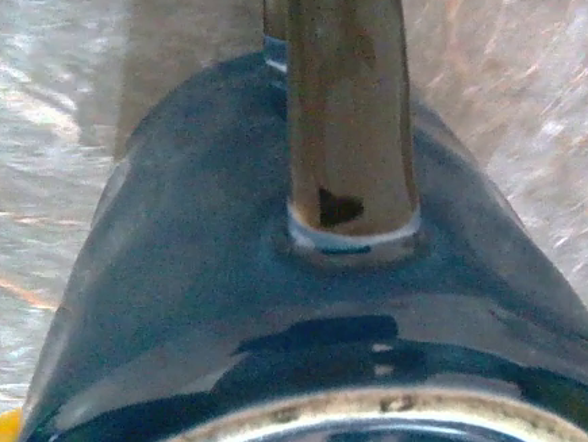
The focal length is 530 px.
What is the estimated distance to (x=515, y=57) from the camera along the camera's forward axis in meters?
0.12

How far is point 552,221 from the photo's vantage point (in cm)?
15.0

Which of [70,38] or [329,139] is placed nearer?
[329,139]

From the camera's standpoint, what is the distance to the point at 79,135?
0.12 meters

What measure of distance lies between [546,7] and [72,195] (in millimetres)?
118

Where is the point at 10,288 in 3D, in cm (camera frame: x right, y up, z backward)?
(-7.5, -1.8, -14.3)

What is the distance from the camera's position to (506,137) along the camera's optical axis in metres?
0.13

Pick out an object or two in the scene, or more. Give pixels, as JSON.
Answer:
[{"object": "handle", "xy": [339, 61]}]

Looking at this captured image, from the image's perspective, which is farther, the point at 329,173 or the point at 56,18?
the point at 56,18

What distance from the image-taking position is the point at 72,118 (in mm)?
119

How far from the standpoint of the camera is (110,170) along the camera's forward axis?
0.415 feet

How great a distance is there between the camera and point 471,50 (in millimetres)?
119

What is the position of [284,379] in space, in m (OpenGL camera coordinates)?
(-0.001, -0.016, -0.054)

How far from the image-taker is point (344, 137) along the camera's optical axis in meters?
0.06

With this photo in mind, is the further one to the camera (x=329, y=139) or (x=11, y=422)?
(x=11, y=422)

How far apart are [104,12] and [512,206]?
0.11 metres
